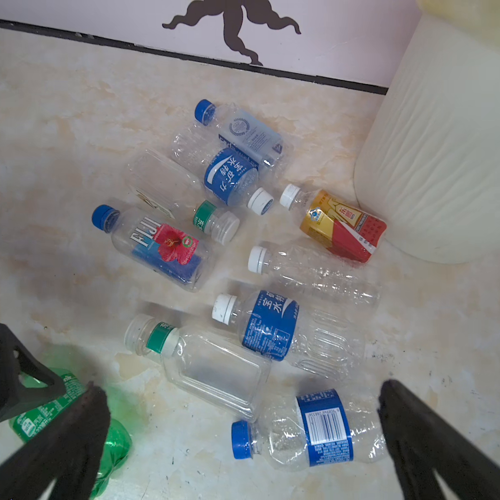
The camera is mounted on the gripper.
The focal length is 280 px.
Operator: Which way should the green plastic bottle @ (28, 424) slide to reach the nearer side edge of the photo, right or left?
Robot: left
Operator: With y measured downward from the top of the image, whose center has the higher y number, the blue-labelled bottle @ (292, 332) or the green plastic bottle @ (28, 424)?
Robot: the green plastic bottle
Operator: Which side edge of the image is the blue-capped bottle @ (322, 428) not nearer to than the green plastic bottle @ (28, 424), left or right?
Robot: left
